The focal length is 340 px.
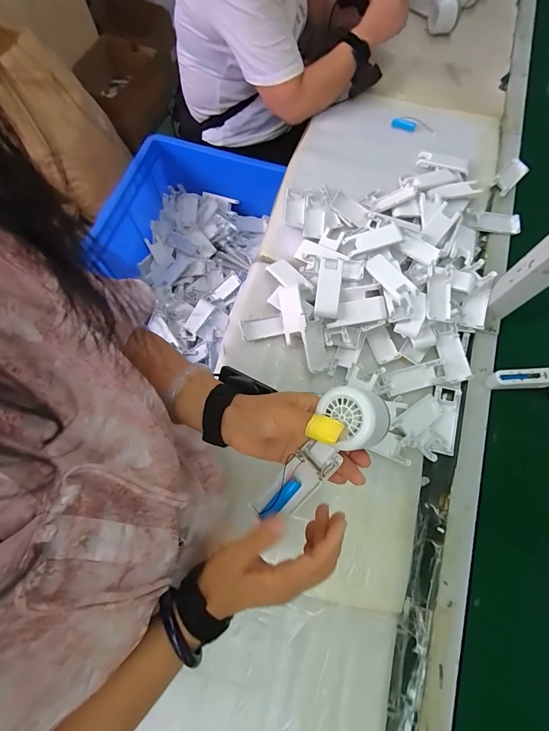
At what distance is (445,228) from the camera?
2.044 feet

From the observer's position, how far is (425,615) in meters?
0.479

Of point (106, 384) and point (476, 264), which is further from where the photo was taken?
point (476, 264)

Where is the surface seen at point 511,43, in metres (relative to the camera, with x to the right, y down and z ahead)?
(0.558, -0.759, 0.810)

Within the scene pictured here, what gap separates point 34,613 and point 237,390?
0.224 m

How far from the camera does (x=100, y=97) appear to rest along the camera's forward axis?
1.445 meters

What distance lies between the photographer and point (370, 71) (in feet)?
2.386

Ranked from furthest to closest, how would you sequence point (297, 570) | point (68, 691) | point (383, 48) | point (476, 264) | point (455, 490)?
point (383, 48), point (476, 264), point (455, 490), point (297, 570), point (68, 691)

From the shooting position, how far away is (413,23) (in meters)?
0.859

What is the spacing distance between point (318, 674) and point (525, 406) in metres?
0.501

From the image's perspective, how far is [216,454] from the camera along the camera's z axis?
0.460 m

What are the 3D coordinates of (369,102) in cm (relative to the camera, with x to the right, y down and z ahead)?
(21.1, -58.6, 76.8)

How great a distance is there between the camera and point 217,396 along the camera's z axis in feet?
1.157

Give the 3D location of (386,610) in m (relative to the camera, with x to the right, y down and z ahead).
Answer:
(0.152, 0.333, 0.467)

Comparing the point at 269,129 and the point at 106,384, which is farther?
the point at 269,129

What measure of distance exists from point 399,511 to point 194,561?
30.8 centimetres

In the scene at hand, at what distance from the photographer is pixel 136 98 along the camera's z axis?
1451mm

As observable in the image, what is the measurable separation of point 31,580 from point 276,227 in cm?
61.4

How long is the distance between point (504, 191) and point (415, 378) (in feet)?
1.459

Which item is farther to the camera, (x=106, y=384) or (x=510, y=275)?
(x=510, y=275)

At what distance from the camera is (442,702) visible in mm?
450

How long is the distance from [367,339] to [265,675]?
51.0 centimetres

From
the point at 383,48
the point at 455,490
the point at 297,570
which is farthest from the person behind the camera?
the point at 383,48
